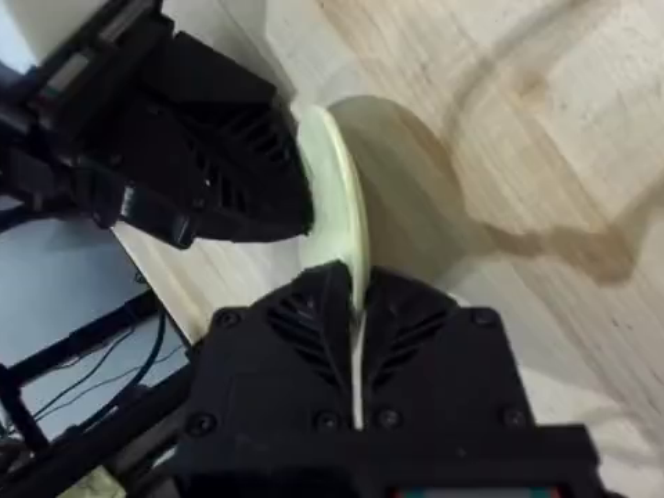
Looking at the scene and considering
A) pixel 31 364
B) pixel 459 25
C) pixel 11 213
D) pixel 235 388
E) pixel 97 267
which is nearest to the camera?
pixel 235 388

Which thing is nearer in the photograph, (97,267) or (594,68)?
(594,68)

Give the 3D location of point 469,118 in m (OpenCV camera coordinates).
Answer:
(0.054, -0.052, 0.197)

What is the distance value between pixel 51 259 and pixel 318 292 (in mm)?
2129

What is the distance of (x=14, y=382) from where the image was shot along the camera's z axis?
1.198 meters

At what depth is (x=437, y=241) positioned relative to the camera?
231mm

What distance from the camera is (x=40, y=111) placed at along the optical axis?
0.181m

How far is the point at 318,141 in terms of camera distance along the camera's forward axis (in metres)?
0.223

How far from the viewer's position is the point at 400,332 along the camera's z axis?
14.3 cm

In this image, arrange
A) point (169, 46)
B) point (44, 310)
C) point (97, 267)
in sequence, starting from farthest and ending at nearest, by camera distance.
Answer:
point (97, 267)
point (44, 310)
point (169, 46)

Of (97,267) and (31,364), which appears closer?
(31,364)

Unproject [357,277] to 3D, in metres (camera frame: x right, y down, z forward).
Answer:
(0.009, 0.010, 0.180)

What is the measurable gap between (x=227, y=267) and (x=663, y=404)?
266mm

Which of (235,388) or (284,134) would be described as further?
(284,134)

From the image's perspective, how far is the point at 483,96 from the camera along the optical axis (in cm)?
19.0

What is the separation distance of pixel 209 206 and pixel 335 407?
0.391 feet

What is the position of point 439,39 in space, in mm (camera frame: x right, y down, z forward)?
(41, -81, 192)

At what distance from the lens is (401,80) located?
209mm

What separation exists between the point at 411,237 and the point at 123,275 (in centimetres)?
212.1

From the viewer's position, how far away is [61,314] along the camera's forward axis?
6.419ft

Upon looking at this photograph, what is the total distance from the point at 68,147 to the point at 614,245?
20.1cm

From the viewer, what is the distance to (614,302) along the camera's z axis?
188 millimetres

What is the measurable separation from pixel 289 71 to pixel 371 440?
19.5 cm
